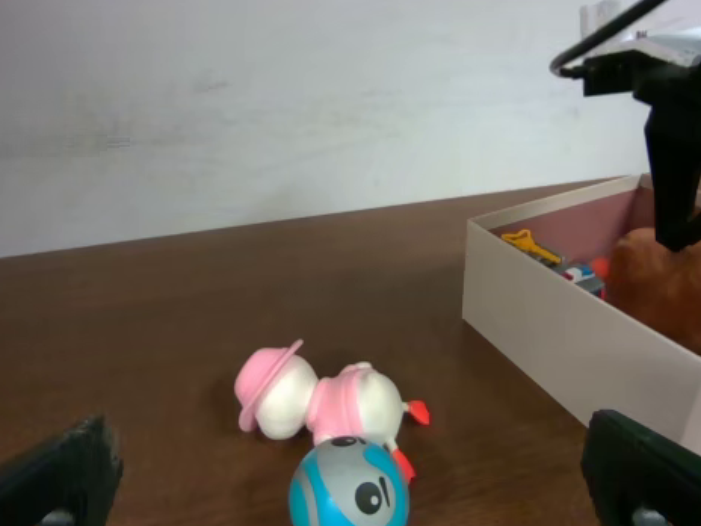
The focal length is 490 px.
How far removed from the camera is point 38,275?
548 mm

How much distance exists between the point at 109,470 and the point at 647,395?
0.268 metres

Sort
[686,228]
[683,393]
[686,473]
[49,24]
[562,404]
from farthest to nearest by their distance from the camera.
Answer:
1. [49,24]
2. [562,404]
3. [686,228]
4. [683,393]
5. [686,473]

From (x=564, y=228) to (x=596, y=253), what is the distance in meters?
0.045

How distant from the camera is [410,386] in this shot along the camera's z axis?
35.3 centimetres

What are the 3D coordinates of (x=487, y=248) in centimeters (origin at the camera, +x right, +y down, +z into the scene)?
(10.1, -1.1, 36.0)

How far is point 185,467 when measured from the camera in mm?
303

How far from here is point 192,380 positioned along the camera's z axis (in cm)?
37.5

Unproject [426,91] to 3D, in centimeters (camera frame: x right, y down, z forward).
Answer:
(9.2, -20.7, 59.0)

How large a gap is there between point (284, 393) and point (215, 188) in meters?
0.371

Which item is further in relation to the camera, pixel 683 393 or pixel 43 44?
pixel 43 44

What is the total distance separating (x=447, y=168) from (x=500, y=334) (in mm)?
323

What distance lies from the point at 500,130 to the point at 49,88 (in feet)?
1.722

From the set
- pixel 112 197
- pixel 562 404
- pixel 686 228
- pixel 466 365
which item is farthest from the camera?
pixel 112 197

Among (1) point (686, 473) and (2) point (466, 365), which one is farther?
(2) point (466, 365)

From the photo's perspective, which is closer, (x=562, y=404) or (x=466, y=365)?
(x=562, y=404)

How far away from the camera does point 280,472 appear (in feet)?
0.968

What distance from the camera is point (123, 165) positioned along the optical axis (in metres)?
0.570

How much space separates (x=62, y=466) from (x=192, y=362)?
1.079 ft

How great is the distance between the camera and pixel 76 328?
448mm

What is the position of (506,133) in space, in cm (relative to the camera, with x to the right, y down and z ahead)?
(20.3, -16.7, 63.3)

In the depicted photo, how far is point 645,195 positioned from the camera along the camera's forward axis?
1.352 feet

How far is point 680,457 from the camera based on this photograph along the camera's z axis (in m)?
0.071
